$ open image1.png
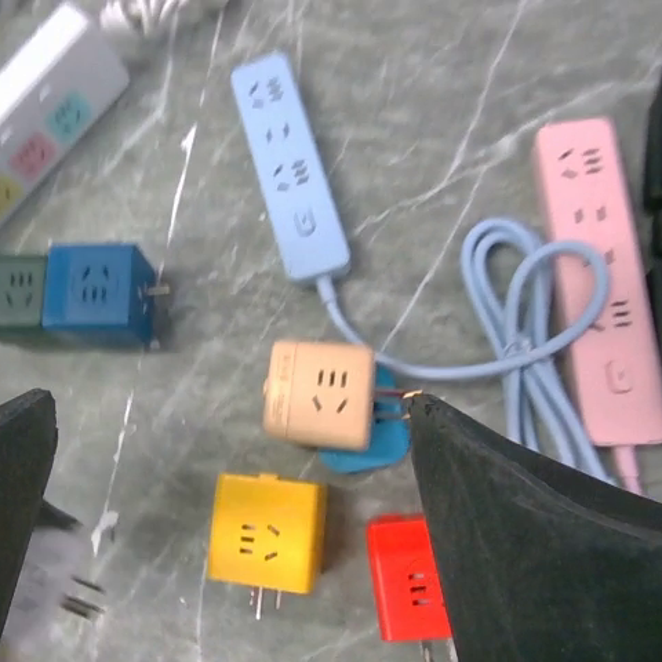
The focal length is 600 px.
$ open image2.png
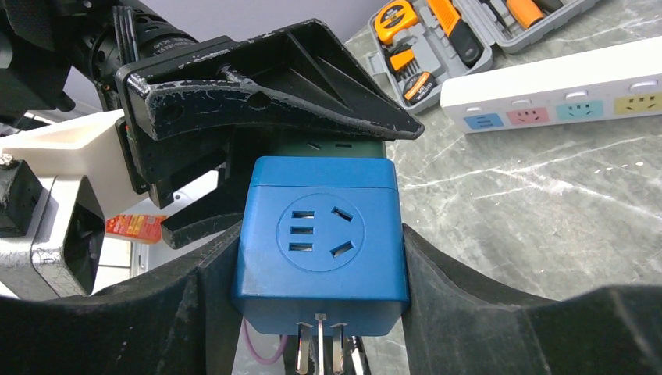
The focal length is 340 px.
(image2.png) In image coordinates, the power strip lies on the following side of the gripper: right.
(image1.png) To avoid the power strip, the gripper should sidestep right.
